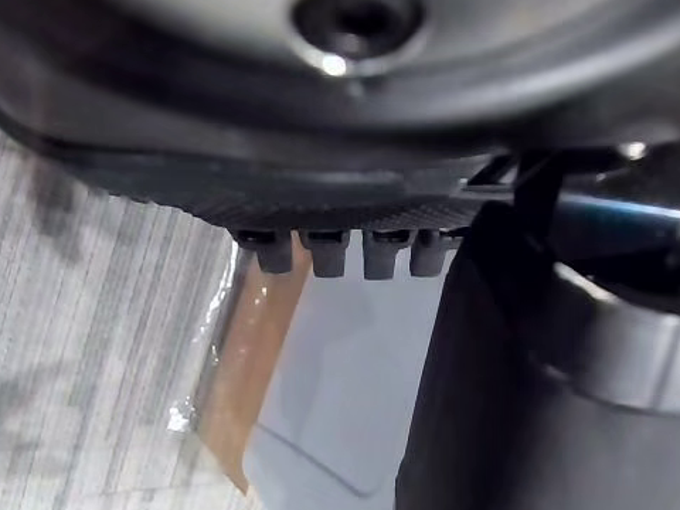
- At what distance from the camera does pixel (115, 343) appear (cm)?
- about 61.8 centimetres
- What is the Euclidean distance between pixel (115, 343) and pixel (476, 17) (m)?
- about 0.684 metres
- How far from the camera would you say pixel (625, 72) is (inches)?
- about 1.7 inches
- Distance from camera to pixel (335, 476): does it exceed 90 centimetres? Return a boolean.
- false
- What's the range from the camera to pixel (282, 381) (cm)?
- about 53.9 centimetres
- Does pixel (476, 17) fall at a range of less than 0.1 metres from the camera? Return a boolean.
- true
